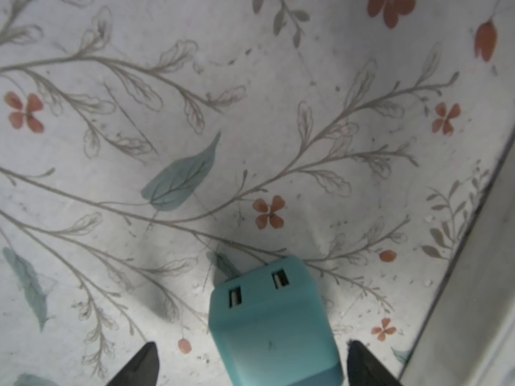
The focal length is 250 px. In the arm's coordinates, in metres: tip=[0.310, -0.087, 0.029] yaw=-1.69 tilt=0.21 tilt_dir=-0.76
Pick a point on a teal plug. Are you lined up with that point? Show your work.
Teal plug: pixel (270, 328)
Spot straight below the gripper: (250, 358)
Gap right in the picture ≈ 0.006 m
Gap up in the picture ≈ 0.017 m
Picture right, in the arm's axes = (cos(yaw), sin(yaw)) = (cos(-1.69), sin(-1.69)) = (-0.119, -0.993)
Picture up, in the arm's axes = (-sin(yaw), cos(yaw)) = (0.993, -0.119)
Move = gap right × picture right + gap up × picture up = 0.006 × (-0.119, -0.993) + 0.017 × (0.993, -0.119) = (0.016, -0.008) m
Target = tip + move = (0.310, -0.087) + (0.016, -0.008) = (0.326, -0.095) m
Length of the move = √(0.016² + (-0.008)²) = 0.018 m
Lined up (within 0.02 m)? 0.018 < 0.02, so yes
